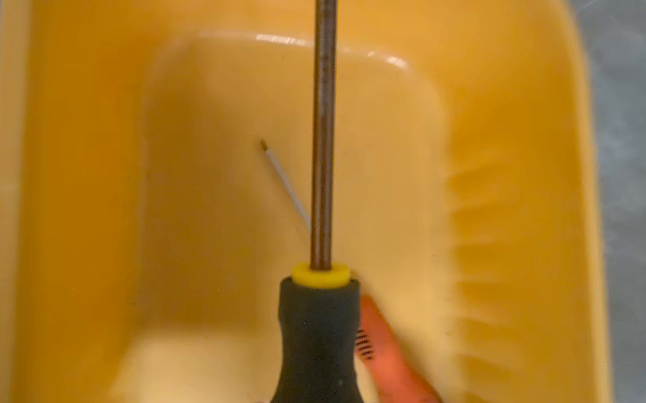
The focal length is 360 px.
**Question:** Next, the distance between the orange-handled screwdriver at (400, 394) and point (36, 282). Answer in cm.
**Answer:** Best guess: 12 centimetres.

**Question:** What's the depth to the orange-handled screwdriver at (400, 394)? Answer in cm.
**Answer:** Around 14 centimetres.

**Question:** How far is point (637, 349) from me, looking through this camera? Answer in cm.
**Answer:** I'd say 21 centimetres.

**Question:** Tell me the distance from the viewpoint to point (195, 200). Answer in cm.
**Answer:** Its depth is about 14 centimetres.

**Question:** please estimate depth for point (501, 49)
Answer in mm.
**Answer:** Around 142 millimetres.

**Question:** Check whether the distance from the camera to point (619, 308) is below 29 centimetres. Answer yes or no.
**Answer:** yes

